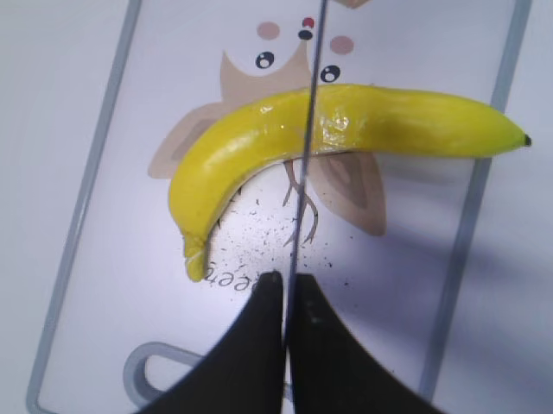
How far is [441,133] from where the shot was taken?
0.637ft

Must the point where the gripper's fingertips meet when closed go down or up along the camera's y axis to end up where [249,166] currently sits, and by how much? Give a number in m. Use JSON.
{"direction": "up", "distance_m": 0.047}

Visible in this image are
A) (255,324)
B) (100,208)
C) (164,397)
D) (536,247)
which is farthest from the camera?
(100,208)

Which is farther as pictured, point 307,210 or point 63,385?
point 63,385

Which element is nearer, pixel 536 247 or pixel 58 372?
pixel 536 247

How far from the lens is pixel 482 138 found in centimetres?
19.3

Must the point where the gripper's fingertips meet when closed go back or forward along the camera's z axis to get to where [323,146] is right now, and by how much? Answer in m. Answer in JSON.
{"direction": "forward", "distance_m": 0.086}

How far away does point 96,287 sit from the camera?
0.256 meters

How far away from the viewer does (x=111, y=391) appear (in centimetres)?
25.5

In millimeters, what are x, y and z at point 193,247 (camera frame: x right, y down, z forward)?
(-45, 28, 224)

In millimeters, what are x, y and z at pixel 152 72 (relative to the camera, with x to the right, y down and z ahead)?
(-74, -71, 249)

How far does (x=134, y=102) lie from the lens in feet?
0.824

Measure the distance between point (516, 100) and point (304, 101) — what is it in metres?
0.112

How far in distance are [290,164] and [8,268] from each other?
19.0cm

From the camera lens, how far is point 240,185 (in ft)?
0.726

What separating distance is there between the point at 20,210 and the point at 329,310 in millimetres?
243

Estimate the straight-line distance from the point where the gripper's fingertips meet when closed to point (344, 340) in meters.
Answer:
0.038

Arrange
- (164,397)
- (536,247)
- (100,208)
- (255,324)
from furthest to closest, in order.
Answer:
(100,208) > (536,247) > (255,324) > (164,397)

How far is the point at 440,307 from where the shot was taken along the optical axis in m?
0.226

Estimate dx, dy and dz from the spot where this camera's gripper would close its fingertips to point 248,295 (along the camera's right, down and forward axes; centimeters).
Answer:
(-1.9, 2.5, 12.1)

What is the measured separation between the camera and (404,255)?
0.228 m

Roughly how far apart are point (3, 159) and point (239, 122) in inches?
6.47

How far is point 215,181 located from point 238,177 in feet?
0.039

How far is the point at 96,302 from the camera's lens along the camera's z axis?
0.840 ft

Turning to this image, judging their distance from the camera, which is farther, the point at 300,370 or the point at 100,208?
the point at 100,208

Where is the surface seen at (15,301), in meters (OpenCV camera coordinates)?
(-0.165, 0.067, 0.268)

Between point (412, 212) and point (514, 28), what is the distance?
109 mm
